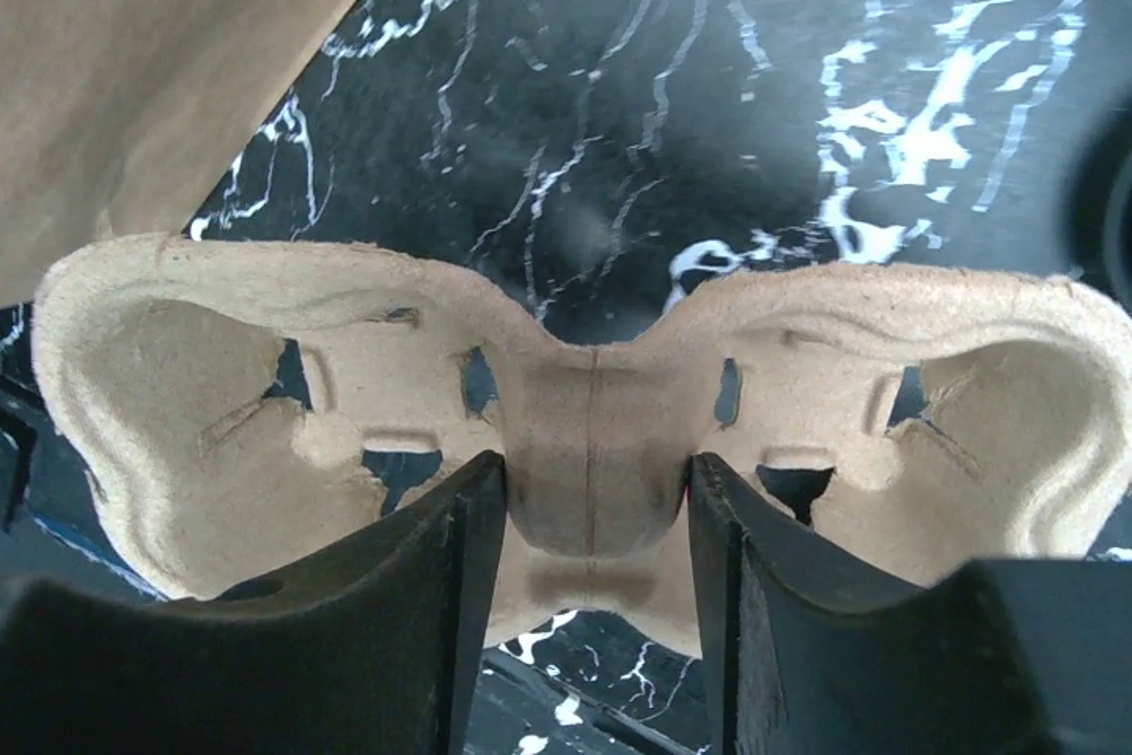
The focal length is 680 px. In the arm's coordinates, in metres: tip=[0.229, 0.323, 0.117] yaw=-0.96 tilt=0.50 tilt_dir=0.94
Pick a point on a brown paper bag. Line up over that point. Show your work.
Brown paper bag: pixel (120, 90)
Where the gripper would land: (592, 465)
Offset right in the image ≈ -0.131 m
Offset up in the image ≈ 0.076 m
Image right, in the arm's axes = (cos(yaw), sin(yaw)) = (cos(-0.96), sin(-0.96)) = (0.574, -0.819)
Image up, in the arm's axes = (-sin(yaw), cos(yaw)) = (0.819, 0.574)
Move = offset right × image right + offset up × image up = -0.131 × (0.574, -0.819) + 0.076 × (0.819, 0.574) = (-0.013, 0.151) m
Goal = tip + move = (0.229, 0.323) + (-0.013, 0.151) = (0.216, 0.474) m
Length of the move = √((-0.013)² + 0.151²) = 0.152 m
Lined up before the move (within 0.02 m)? 0.152 ≥ 0.02, so no
